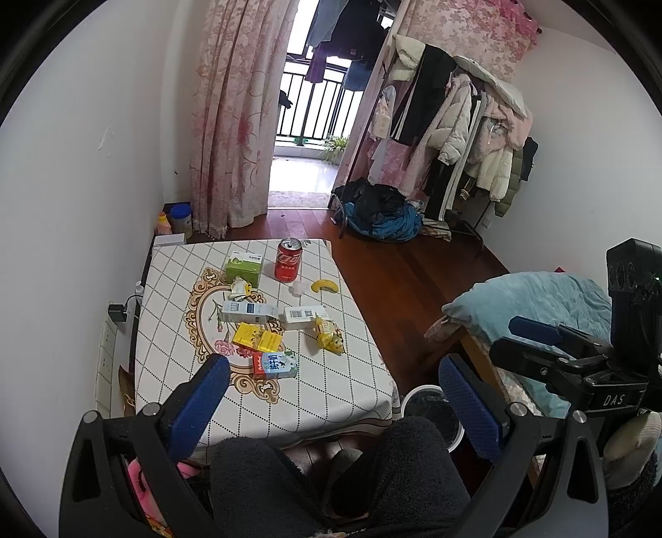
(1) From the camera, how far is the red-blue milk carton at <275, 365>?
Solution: Approx. 47.4 centimeters.
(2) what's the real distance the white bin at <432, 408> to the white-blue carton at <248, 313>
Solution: Approx. 70.0 centimeters.
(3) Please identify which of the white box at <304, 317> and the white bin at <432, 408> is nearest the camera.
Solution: The white box.
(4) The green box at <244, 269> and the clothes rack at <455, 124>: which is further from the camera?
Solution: The clothes rack.
